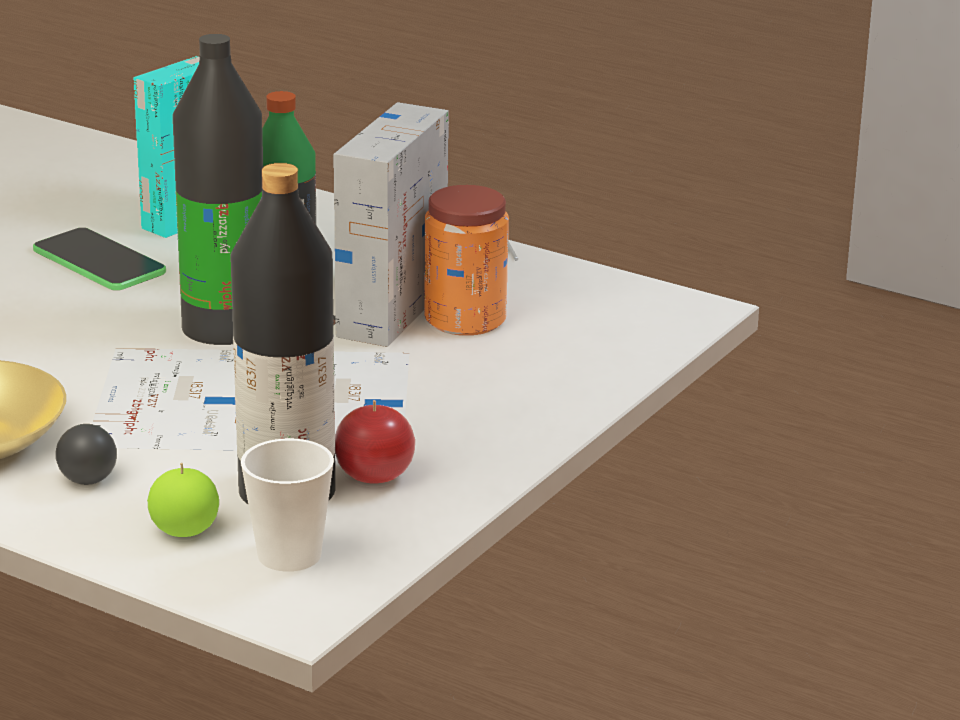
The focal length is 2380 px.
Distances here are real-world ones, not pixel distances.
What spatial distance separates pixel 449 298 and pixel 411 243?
6.8 centimetres

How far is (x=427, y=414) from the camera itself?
2.291m

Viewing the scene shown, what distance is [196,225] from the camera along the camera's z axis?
7.756ft

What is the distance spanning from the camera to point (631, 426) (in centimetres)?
232.1

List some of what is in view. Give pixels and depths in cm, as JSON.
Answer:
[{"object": "jar", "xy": [466, 260], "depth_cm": 240.2}, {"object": "cup", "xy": [288, 501], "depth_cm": 198.9}]

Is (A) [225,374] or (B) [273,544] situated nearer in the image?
(B) [273,544]

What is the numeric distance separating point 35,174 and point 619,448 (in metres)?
1.131

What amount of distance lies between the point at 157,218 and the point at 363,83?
240.0 cm

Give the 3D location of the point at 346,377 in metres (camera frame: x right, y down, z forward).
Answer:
(-0.132, 0.017, 2.357)

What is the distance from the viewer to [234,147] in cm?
232.7

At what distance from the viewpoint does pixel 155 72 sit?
2.611 metres

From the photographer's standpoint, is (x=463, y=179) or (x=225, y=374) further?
(x=463, y=179)

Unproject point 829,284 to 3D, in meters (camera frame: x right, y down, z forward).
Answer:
(0.608, -0.131, 4.143)

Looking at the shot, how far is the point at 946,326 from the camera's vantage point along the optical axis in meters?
3.999

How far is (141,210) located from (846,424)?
1412mm

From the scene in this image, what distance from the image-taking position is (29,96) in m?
4.910

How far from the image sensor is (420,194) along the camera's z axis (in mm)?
2428

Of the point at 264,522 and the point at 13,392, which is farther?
the point at 13,392
